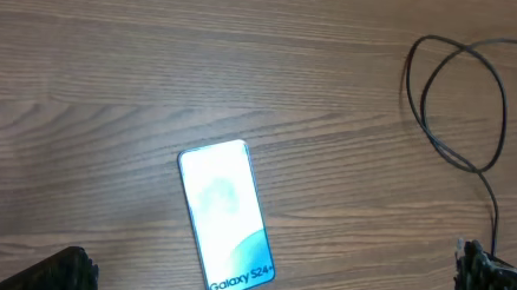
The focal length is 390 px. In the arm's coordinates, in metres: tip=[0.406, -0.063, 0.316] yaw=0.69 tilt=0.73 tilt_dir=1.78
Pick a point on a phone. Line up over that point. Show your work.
Phone: at (215, 165)
Where the gripper would land: (152, 215)
Offset right in the picture: about 0.060 m
Offset up in the picture: about 0.053 m
Picture right, in the arm's axes = (cos(yaw), sin(yaw)) = (cos(0.69), sin(0.69)) = (0.771, 0.637)
Picture up, in the arm's axes = (-sin(yaw), cos(yaw)) = (-0.637, 0.771)
Move = offset right * picture right + offset up * picture up = 0.060 * (0.771, 0.637) + 0.053 * (-0.637, 0.771) = (0.012, 0.079) m
New position = tip + move = (0.406, -0.063) + (0.012, 0.079) = (0.418, 0.016) m
Distance to move = sqrt(0.012^2 + 0.079^2) = 0.080 m
Already lined up (within 0.02 m)? 0.080 >= 0.02, so no
